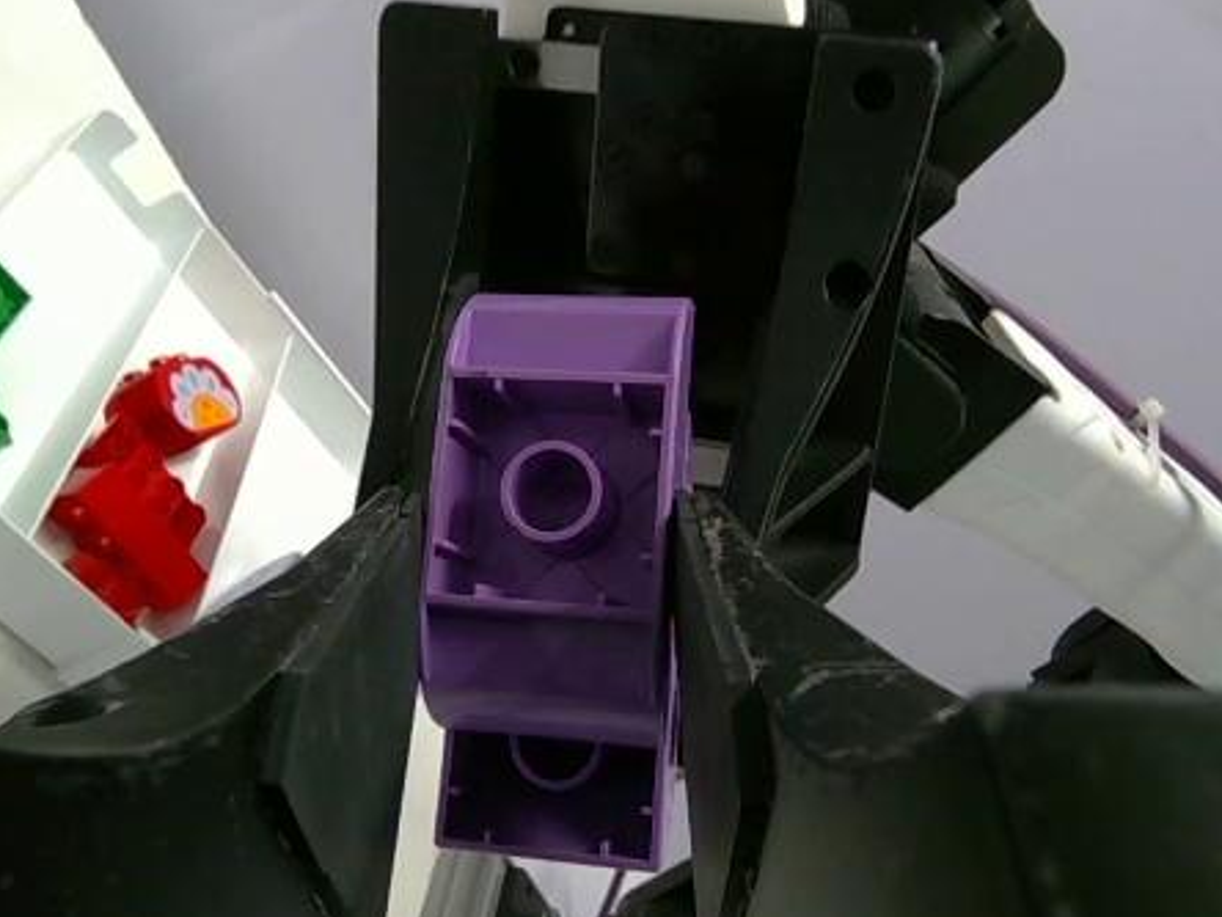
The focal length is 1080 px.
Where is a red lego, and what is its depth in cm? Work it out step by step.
Location: (183, 397)
Opposite edges: (149, 363), (191, 447)
Size in the image = sqrt((191 - 149)**2 + (447 - 363)**2) = 94 px
Actual size ~ 4.3 cm
Depth = focal length * actual size / size in the image = 1080 * 4.3 / 94 = 49.4 cm
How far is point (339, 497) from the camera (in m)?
0.663
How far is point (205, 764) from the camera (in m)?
0.062
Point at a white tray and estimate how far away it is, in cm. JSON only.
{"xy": [133, 279], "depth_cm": 56.2}
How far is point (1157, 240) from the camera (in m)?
0.673
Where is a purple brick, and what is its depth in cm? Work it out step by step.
Location: (562, 464)
Opposite edges: (538, 855), (569, 297)
Size in the image = sqrt((569 - 538)**2 + (855 - 297)**2) = 559 px
Actual size ~ 7.6 cm
Depth = focal length * actual size / size in the image = 1080 * 7.6 / 559 = 14.7 cm
